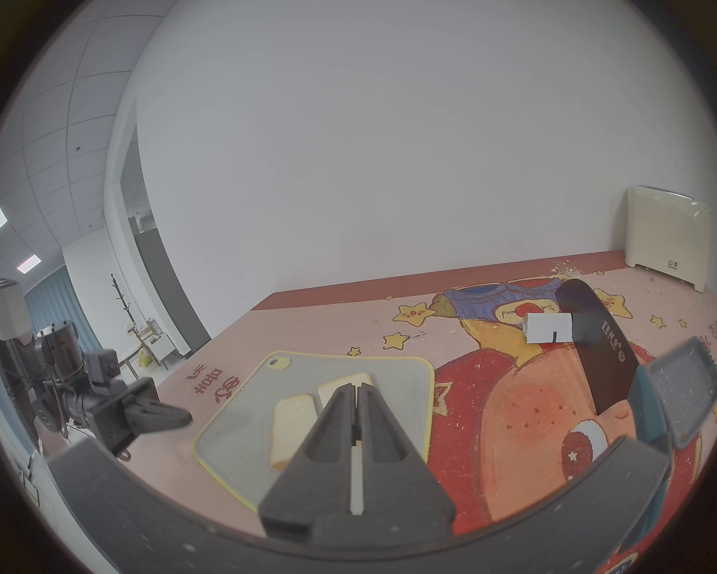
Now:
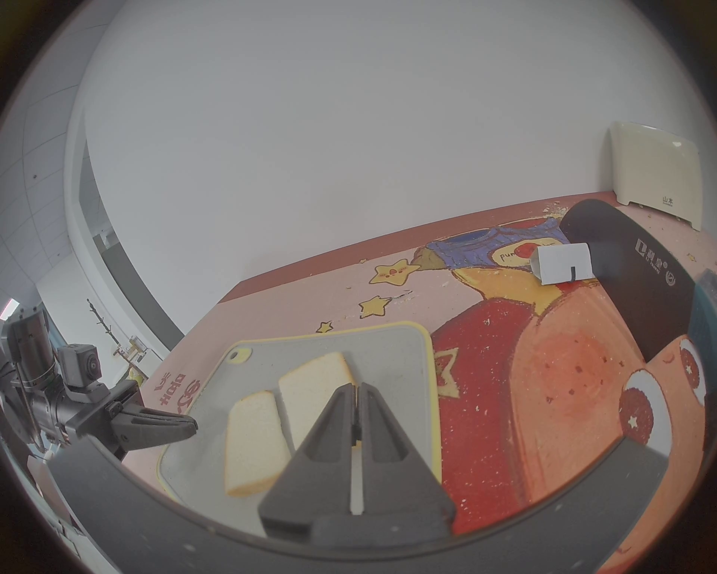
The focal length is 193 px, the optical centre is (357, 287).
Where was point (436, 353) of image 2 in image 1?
[436, 384]
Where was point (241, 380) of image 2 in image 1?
[282, 384]
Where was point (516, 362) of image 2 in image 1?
[491, 398]
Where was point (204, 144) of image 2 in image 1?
[258, 167]
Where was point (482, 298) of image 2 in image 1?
[478, 347]
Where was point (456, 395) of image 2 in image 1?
[445, 414]
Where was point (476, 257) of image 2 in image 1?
[482, 311]
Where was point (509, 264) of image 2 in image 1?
[507, 321]
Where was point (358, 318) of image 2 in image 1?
[381, 348]
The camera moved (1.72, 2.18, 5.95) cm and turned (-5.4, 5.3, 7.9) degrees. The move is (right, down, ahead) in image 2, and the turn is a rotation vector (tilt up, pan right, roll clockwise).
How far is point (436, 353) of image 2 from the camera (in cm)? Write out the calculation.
In image 1: (436, 384)
Lens distortion: too large to triangulate
Estimated depth ≈ 12.8 cm
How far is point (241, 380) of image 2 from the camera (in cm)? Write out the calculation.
In image 1: (282, 384)
Lens distortion: too large to triangulate
Estimated depth ≈ 17.1 cm
